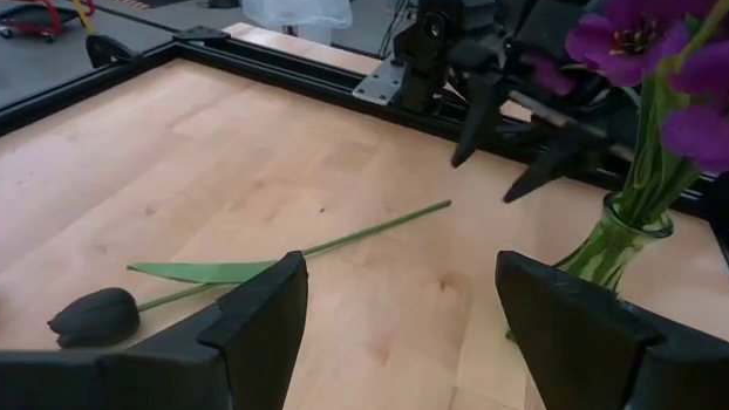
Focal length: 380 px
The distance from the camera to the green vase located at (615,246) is 8 in.
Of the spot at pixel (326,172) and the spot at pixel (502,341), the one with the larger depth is the spot at pixel (326,172).
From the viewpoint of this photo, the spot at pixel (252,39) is 25 in away.
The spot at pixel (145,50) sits 20 in from the camera.
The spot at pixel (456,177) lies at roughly 17 in from the camera.
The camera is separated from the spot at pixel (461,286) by 12 in.
